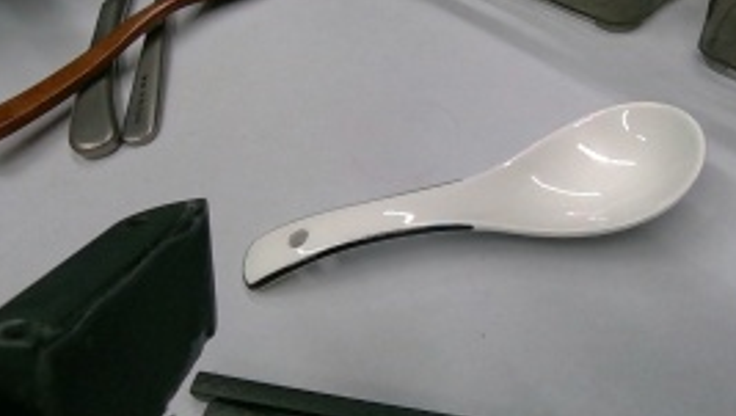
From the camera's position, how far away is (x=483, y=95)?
21.2 centimetres

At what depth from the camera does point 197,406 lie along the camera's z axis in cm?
15.9

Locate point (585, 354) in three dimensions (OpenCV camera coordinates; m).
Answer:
(0.054, 0.036, 0.145)

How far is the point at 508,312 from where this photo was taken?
15.7 centimetres

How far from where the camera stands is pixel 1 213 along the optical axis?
0.223 metres

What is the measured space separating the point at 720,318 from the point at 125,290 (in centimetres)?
13.6

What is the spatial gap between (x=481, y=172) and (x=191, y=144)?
10.8cm

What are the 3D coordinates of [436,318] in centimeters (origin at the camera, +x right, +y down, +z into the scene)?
(1.9, 2.9, 16.1)

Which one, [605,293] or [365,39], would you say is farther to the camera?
[365,39]

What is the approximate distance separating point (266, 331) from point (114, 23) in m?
0.193

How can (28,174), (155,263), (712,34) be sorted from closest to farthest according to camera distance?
1. (155,263)
2. (712,34)
3. (28,174)

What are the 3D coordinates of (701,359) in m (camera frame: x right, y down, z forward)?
(0.079, 0.036, 0.137)

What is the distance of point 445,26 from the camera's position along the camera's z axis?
0.802 feet

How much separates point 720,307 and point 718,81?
9.0 cm

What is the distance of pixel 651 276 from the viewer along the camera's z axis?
0.154 metres

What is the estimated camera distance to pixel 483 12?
0.246 m

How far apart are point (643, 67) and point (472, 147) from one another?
0.234 ft

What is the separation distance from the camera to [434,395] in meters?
0.147

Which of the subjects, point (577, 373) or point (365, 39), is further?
point (365, 39)

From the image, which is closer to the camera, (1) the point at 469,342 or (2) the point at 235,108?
(1) the point at 469,342

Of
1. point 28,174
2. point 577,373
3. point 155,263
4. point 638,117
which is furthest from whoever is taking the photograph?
point 28,174

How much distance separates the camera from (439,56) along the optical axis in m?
0.232
